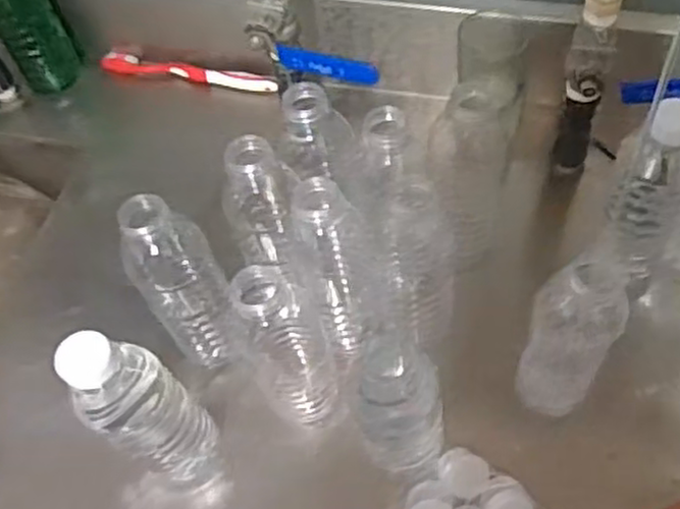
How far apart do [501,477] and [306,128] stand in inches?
10.94

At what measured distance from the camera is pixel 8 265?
2.495 feet

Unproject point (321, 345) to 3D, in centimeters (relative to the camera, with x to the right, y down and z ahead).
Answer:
(-1.2, 7.1, 56.3)

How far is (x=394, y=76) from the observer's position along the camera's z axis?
0.736m

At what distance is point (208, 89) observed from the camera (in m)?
0.784

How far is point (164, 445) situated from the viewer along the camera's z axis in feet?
1.612

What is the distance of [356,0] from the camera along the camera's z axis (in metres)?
0.681

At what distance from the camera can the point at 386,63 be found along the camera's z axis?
28.72 inches

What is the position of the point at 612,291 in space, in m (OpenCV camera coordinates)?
(0.160, 0.023, 0.420)

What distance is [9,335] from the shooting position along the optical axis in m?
0.668

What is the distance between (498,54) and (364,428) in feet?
1.116

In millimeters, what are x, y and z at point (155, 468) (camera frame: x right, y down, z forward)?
(-135, 161, 551)

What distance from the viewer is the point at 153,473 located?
1.838ft

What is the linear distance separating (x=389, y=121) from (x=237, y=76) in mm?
307

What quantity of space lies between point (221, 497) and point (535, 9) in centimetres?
49.8

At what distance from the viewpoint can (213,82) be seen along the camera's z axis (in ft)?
2.527
